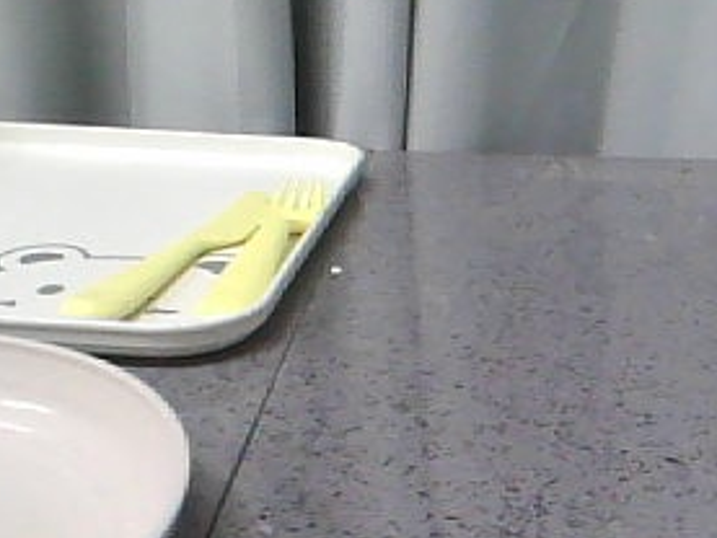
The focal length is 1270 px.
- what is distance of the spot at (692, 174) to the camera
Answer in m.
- Its depth is about 0.657m.
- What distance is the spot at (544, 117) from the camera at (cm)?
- That's 72.5cm.
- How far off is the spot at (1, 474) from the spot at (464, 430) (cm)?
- Straight line: 13.0cm.
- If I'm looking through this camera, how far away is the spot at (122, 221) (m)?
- Maybe 0.566m.
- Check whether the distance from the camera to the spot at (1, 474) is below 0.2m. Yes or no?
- No.
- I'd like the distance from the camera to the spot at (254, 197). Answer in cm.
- 58.6cm from the camera.
